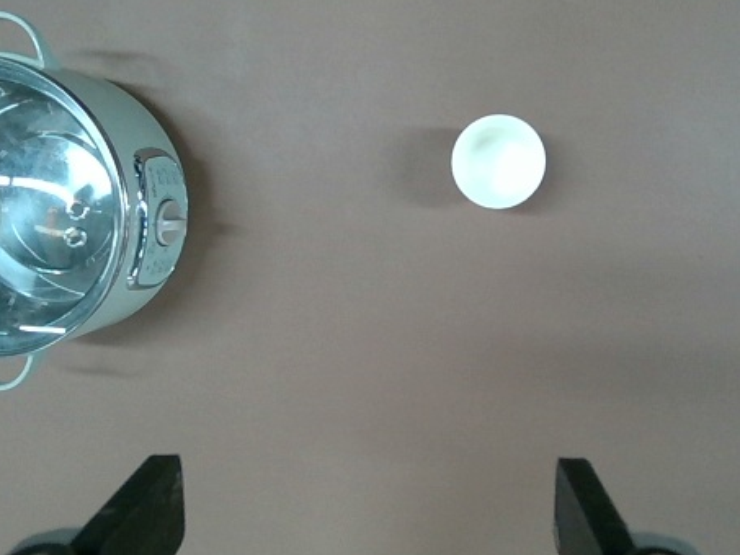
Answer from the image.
Comparing how far the surface at [629, 550] and the surface at [36, 394] are from the camera, the farther is the surface at [36, 394].
The surface at [360, 301] is at a depth of 24.9 inches.
Seen from the camera, the surface at [213, 39] lies at a depth of 23.9 inches.
Judging by eye, the surface at [448, 304] is 24.5 inches from the camera.
Between the surface at [530, 20] and the surface at [239, 433], the one more in the foreground is the surface at [530, 20].
The direct distance between the surface at [213, 39] and the surface at [360, 301] works out to 11.4 inches.
